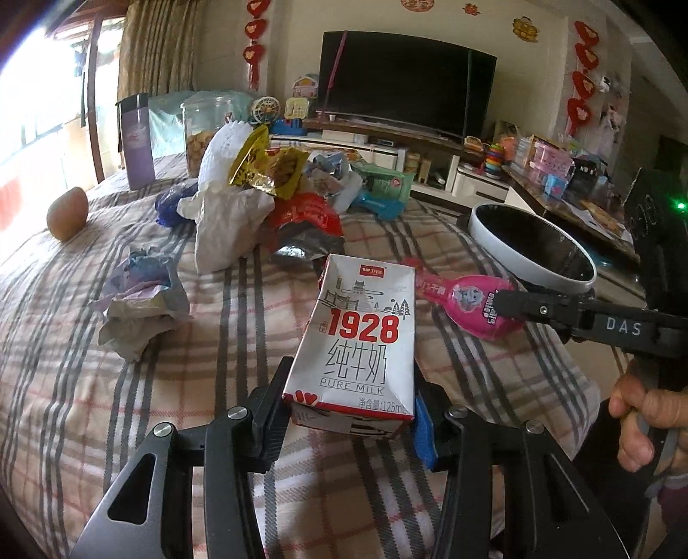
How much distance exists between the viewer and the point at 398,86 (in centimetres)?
132.4

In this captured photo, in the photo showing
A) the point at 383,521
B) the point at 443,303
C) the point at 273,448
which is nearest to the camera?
the point at 273,448

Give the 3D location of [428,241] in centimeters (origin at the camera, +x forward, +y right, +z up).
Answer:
(26.4, 8.4, 5.7)

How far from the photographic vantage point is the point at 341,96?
146.4 centimetres

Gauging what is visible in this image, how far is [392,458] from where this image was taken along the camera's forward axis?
0.118 metres

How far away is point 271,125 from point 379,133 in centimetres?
85.2

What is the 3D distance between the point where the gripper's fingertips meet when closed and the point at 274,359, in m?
0.052

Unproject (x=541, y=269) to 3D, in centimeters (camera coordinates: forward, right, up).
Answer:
(22.4, 20.3, 2.7)

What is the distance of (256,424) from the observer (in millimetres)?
71

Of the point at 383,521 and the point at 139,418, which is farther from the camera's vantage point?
the point at 139,418

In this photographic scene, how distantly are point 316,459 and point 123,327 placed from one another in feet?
0.469

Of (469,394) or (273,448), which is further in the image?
(469,394)

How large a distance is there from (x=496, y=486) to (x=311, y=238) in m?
0.224

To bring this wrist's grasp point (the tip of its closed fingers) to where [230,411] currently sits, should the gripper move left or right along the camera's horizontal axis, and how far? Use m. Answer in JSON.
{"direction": "left", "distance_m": 0.038}

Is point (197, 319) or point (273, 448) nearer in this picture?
point (273, 448)

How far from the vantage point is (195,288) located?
7.52 inches

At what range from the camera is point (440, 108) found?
4.371 ft

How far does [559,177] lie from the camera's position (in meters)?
0.793

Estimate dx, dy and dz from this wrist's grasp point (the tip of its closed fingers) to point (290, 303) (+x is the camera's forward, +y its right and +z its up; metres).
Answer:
(0.061, -0.042, 0.029)

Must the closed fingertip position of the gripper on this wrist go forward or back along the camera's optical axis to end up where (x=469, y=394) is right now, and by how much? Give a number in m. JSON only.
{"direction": "forward", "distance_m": 0.024}

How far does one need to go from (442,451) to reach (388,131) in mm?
1795

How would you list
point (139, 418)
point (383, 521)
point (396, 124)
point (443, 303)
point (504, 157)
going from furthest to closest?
1. point (396, 124)
2. point (504, 157)
3. point (443, 303)
4. point (139, 418)
5. point (383, 521)

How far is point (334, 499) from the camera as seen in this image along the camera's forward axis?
0.099 m

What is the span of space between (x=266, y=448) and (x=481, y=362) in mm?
163

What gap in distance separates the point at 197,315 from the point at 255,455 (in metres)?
0.145

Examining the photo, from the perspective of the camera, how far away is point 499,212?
0.341 metres

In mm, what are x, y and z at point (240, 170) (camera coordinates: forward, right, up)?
(192, -90, 105)
